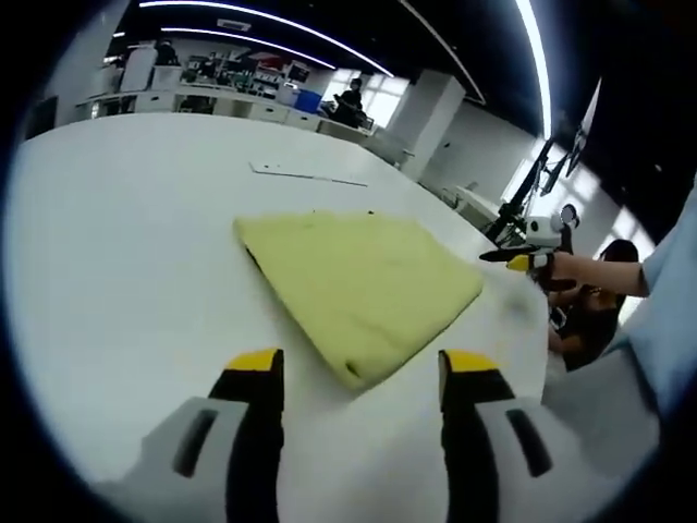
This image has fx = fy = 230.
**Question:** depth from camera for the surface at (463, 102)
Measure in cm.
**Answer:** 395.4 cm

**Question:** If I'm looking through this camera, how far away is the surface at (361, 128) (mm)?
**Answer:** 2914 mm

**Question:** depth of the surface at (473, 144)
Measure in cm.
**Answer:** 407.4 cm

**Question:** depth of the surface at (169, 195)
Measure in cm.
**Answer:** 22.0 cm

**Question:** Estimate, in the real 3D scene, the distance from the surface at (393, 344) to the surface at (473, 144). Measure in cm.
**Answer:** 521.4 cm

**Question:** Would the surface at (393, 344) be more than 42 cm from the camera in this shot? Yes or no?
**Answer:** no

